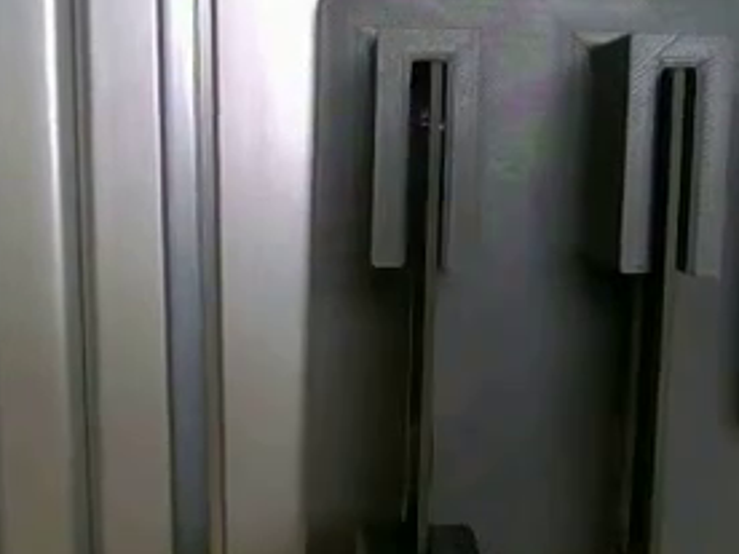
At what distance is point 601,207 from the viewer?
16.6cm

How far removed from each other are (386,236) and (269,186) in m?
0.032

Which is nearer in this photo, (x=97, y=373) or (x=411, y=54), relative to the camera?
(x=411, y=54)

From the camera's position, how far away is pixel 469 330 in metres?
0.176

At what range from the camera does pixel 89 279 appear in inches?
7.15

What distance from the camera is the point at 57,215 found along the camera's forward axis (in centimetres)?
18.0

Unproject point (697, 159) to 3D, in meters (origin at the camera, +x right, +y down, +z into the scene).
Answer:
(0.047, -0.017, 0.152)

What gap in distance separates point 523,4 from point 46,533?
122 millimetres

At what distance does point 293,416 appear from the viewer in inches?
7.14

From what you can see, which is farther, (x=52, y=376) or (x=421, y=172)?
(x=52, y=376)

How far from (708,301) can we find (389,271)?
0.173 ft

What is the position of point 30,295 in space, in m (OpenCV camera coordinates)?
(-0.059, 0.003, 0.181)

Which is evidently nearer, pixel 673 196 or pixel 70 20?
pixel 673 196

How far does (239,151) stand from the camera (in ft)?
0.585

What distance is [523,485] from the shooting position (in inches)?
7.04

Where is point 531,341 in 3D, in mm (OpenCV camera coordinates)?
(27, 11, 177)

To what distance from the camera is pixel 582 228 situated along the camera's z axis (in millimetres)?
175

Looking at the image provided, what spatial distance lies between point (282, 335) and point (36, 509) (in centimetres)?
5.4

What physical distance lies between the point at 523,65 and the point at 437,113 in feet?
0.094

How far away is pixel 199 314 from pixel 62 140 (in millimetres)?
38

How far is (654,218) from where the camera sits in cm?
15.6
